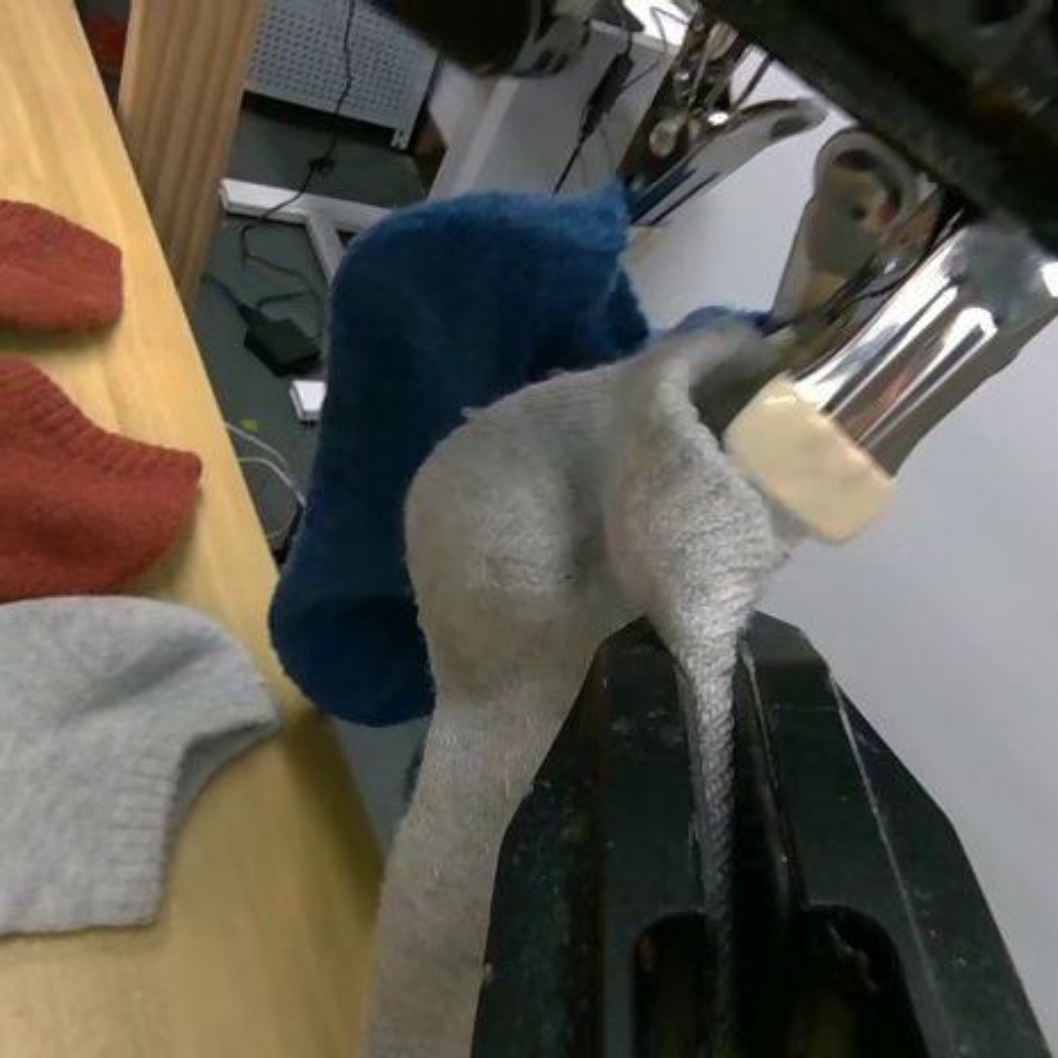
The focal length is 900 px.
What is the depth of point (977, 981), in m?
0.056
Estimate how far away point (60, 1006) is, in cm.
19.1
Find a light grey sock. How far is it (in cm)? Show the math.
Position in the image: (60, 728)
Edge pixels: (80, 598), (80, 926)
Apparent span = 926 - 598 = 328 px
Real span ≈ 8.3 cm
Distance = focal length × real span / apparent span = 900 × 8.3 / 328 = 22.8 cm
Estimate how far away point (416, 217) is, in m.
0.134
